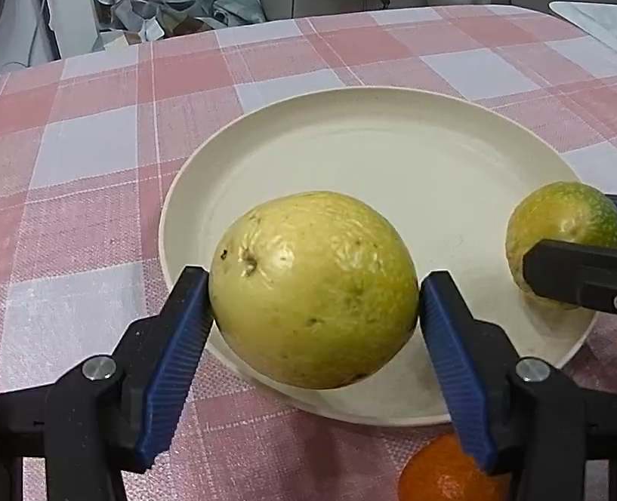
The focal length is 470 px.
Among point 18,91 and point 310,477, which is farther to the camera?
point 18,91

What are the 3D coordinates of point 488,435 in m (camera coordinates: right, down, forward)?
(0.030, 0.034, 0.072)

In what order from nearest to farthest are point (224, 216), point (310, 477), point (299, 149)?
point (310, 477), point (224, 216), point (299, 149)

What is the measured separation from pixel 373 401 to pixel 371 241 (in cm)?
7.8

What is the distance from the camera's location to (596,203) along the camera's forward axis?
0.428ft

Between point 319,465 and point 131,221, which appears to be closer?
point 319,465

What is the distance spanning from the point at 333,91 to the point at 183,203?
11.3 cm

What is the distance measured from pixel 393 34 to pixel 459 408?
370 millimetres

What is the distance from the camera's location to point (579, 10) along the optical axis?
2.316 ft

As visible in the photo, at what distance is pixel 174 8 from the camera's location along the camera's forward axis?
4.255ft

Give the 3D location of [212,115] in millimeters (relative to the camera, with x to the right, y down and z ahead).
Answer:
(-64, -88, 291)

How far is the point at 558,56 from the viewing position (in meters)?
0.354

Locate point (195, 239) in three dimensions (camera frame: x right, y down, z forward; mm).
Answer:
(-50, -4, 203)

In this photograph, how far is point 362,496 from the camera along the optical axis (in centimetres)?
14.0

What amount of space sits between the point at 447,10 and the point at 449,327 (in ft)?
1.430

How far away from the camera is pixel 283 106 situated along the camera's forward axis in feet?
0.824

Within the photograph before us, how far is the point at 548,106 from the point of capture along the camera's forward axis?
295 mm

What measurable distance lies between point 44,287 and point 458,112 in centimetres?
23.8

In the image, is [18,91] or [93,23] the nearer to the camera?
[18,91]

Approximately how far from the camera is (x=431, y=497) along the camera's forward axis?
0.112m

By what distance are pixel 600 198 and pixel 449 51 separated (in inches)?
10.66

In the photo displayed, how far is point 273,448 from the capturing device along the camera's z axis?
153 mm

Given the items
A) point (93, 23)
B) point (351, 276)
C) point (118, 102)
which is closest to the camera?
point (351, 276)
